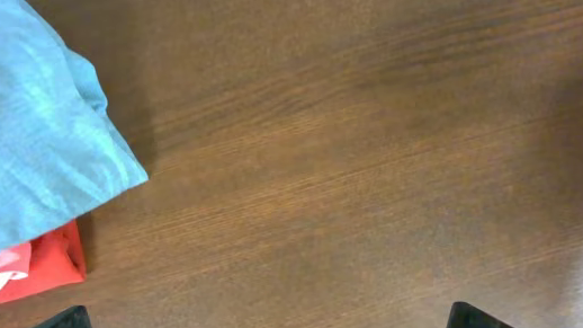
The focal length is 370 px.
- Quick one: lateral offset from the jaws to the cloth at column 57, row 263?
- 150 millimetres left
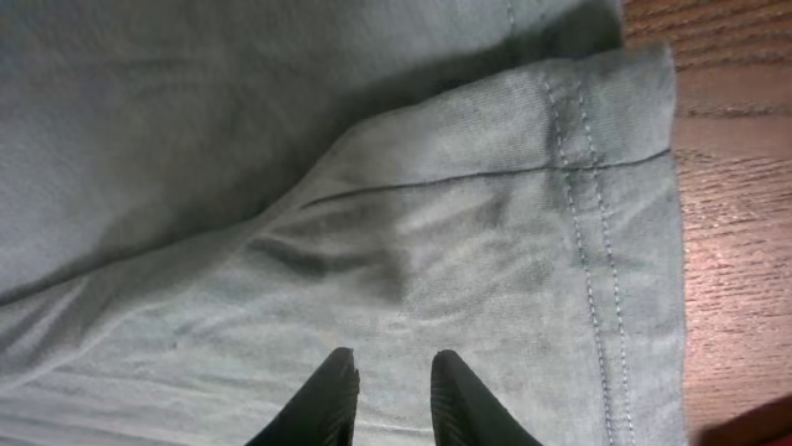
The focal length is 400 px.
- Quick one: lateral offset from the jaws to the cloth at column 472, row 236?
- 21 millimetres right
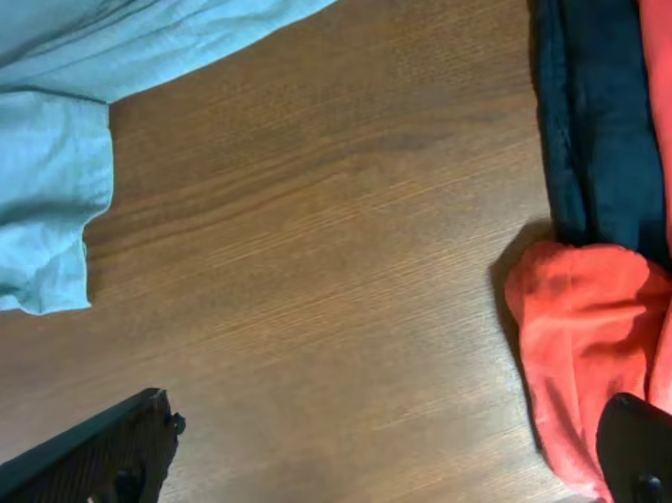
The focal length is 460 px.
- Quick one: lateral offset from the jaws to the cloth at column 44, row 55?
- 208 millimetres left
